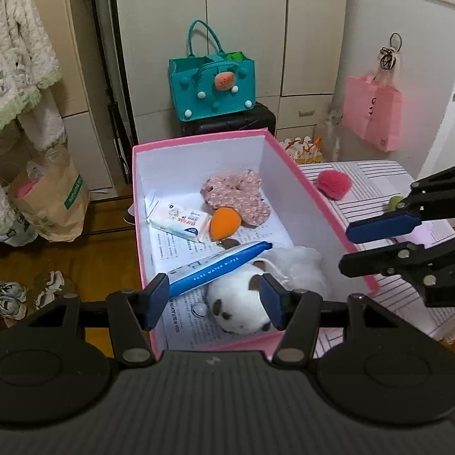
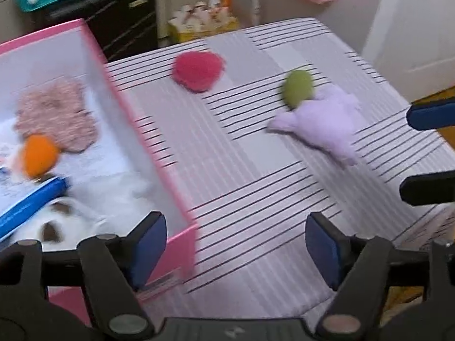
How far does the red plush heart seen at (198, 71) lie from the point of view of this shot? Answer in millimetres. Looks like 449 millimeters.
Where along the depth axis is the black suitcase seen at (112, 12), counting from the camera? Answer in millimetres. I'd estimate 913 millimeters.
